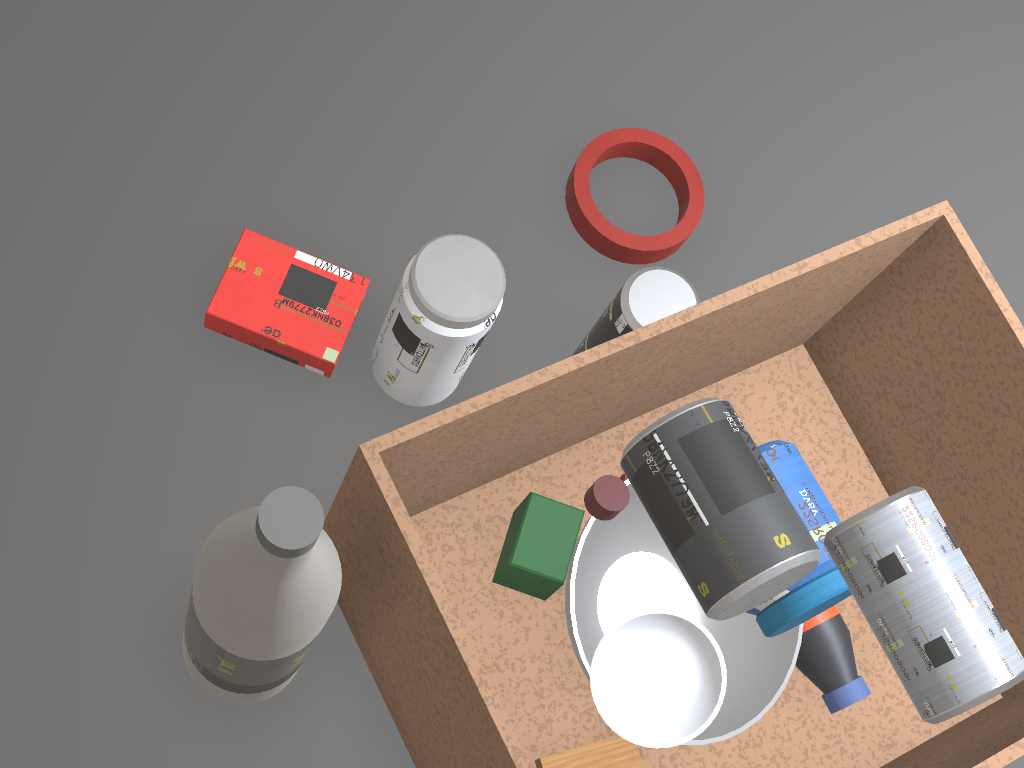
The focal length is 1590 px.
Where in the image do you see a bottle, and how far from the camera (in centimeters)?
(260, 597), 78.5 centimeters

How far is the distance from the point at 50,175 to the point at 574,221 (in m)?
0.37

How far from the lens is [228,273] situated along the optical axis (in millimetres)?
1052

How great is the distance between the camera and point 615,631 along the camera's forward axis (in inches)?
37.43

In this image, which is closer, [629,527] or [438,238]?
[438,238]

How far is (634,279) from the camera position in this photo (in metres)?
1.00

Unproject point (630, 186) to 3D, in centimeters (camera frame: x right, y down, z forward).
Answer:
(8.8, -14.7, 117.8)

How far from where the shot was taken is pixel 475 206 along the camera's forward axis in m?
1.14

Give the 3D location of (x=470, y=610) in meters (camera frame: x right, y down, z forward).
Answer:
(-0.027, 0.148, 1.036)

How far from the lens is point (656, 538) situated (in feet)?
3.46

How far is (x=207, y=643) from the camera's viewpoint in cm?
86.4

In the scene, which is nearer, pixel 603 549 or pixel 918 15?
pixel 603 549

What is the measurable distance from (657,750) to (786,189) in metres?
0.44

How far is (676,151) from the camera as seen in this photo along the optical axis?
116.9 cm

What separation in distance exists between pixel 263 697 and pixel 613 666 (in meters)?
0.22

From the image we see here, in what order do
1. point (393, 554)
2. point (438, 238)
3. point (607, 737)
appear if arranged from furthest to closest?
point (607, 737), point (438, 238), point (393, 554)

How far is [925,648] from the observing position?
875mm

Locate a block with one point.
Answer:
(538, 546)

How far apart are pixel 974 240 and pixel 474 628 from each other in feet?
1.68
